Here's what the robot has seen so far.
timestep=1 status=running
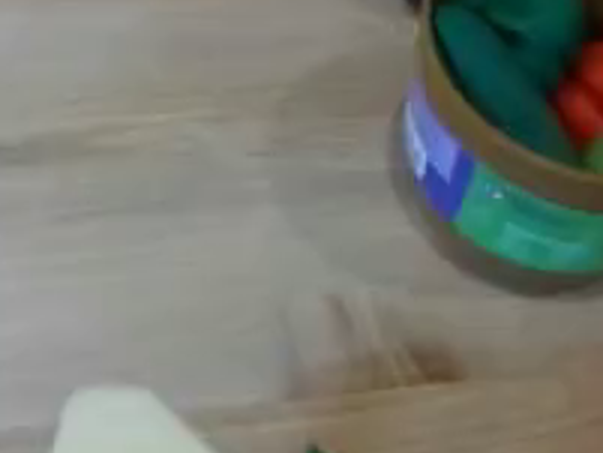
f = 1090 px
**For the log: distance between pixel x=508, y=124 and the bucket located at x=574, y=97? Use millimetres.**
56

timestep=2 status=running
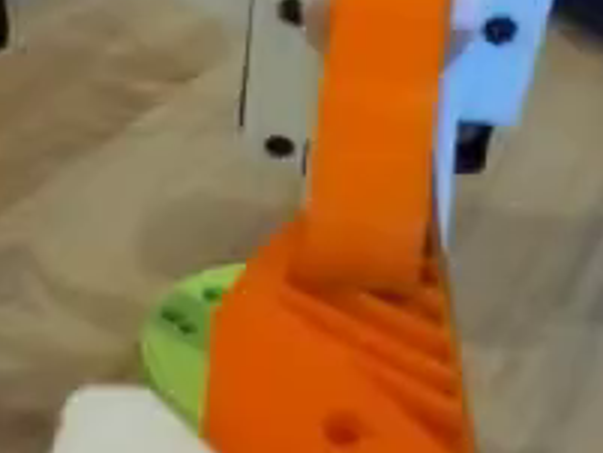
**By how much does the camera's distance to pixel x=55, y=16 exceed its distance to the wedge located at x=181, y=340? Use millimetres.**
236

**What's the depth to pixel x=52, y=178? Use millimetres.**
495

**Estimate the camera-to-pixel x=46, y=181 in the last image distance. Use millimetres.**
493

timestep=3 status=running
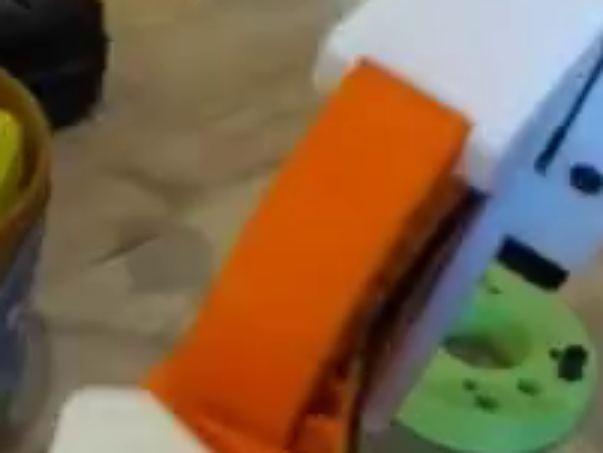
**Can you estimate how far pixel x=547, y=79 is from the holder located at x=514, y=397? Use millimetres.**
232

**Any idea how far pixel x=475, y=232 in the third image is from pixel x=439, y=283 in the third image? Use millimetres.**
13

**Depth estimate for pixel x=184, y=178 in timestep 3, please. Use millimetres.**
489

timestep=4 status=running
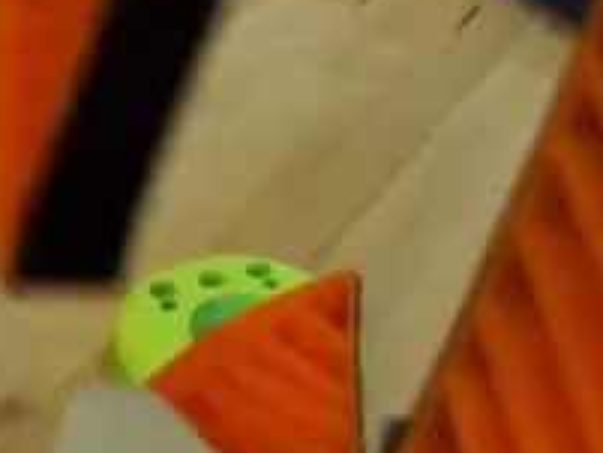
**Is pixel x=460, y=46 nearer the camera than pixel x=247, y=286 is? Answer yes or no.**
no

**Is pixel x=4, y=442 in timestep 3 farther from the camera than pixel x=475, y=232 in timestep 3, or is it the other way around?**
pixel x=4, y=442 in timestep 3

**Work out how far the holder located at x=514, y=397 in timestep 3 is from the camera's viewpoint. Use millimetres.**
376

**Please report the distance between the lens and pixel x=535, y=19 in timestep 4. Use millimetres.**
685

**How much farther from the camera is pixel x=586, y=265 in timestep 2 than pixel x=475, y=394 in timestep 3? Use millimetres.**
108

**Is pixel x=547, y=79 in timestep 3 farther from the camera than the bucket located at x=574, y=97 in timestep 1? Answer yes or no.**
no

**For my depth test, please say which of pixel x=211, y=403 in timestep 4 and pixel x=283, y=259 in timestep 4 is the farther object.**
pixel x=283, y=259 in timestep 4

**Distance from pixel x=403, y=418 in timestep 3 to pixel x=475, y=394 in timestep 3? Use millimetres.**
26

